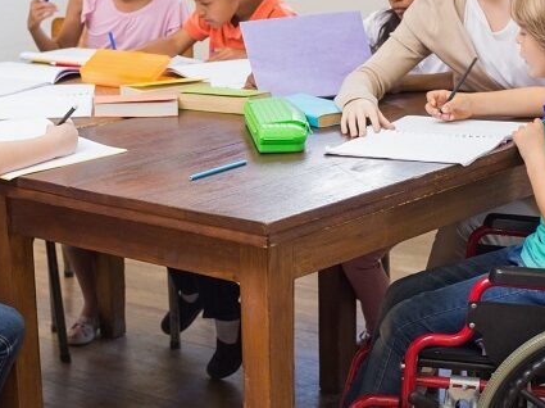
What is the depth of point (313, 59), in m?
2.709
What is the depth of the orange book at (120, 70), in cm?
291.4
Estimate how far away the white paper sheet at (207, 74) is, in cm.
299.6
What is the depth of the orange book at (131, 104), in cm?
252.0
